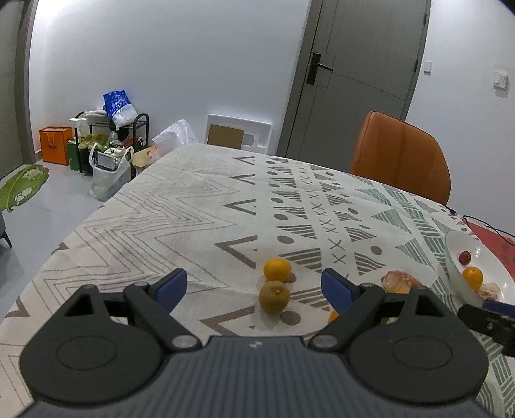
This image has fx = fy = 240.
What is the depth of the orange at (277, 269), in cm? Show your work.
True size ~ 2.7 cm
Opposite edges: (263, 268), (291, 271)
Apparent size = sqrt((291 - 263)**2 + (271 - 268)**2) = 28 px
Distance = focal length * true size / apparent size = 240 * 2.7 / 28 = 23.1 cm
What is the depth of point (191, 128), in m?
1.629
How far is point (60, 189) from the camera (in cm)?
141.8
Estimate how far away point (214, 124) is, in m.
1.572
